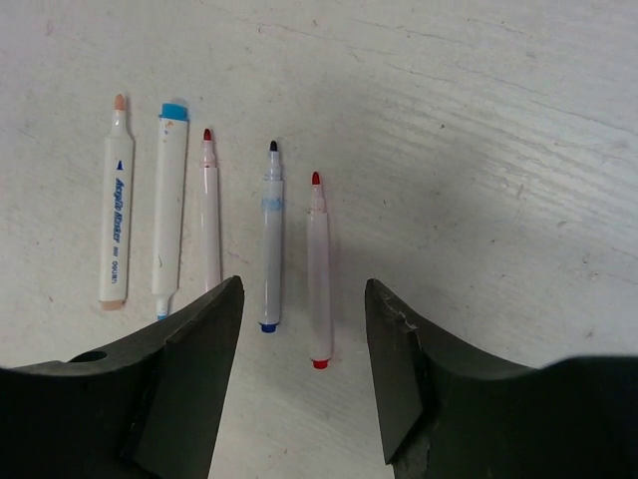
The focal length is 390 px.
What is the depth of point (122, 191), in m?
0.197
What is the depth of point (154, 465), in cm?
7.6
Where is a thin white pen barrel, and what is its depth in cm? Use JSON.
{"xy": [273, 189], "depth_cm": 17.0}
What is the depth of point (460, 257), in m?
0.158
